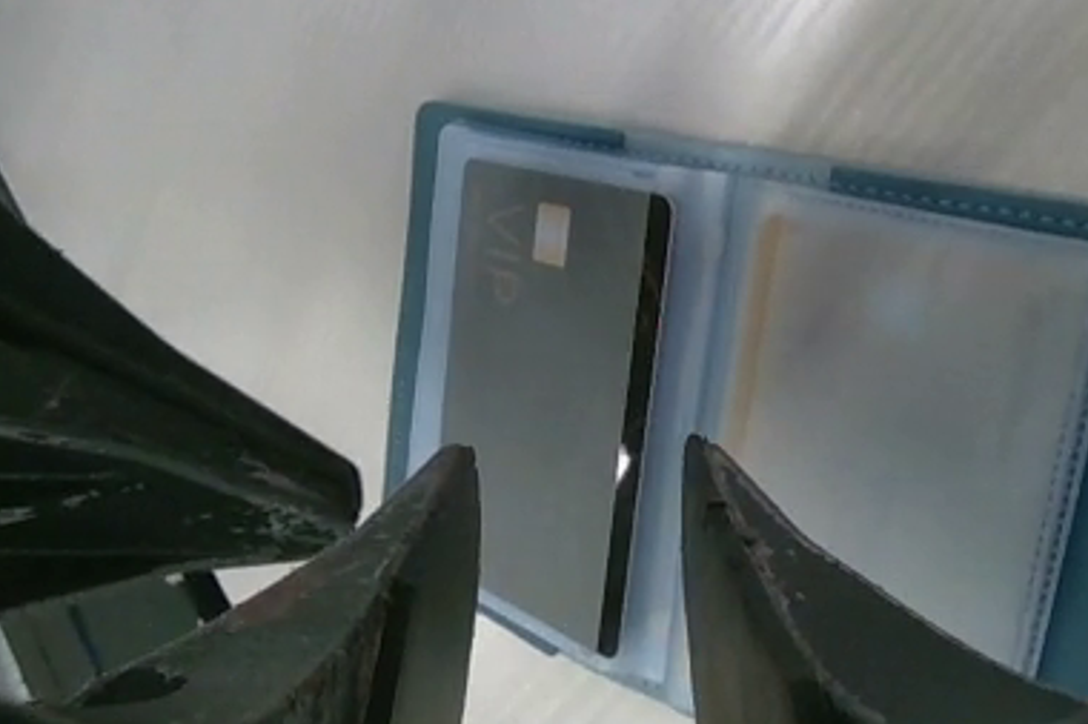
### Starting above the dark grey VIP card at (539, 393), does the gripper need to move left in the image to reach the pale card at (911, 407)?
no

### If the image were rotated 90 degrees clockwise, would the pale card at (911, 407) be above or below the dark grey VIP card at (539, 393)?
below

